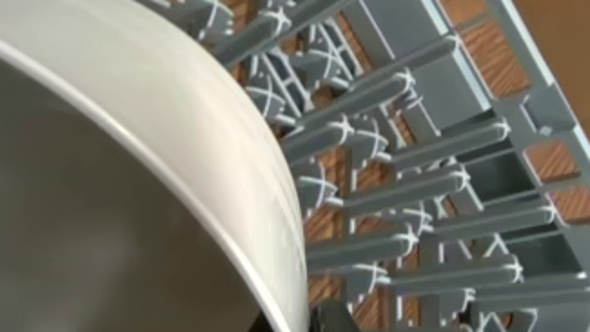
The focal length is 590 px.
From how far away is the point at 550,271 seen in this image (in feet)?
1.280

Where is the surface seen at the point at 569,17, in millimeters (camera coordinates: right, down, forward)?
(243, -132, 506)

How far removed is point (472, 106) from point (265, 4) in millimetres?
139

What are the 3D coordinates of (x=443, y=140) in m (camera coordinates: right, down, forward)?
(0.089, -0.016, 0.350)

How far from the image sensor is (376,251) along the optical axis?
305mm

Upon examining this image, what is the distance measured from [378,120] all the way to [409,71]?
0.035 meters

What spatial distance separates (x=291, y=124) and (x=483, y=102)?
0.400ft

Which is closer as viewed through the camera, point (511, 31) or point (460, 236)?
point (511, 31)

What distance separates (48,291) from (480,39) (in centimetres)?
27.8

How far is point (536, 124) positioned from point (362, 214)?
0.397ft

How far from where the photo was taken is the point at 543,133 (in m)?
0.342

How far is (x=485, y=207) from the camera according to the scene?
1.227 feet

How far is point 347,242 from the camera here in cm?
30.6

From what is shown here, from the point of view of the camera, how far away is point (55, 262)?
0.498 feet

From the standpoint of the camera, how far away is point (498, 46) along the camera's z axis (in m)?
0.336

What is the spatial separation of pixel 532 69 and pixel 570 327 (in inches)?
6.57

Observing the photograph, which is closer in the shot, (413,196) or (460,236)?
(413,196)

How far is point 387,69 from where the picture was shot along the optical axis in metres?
0.348

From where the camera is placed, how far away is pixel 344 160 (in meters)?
0.338

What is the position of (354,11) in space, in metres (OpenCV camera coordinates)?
(0.038, -0.098, 0.367)
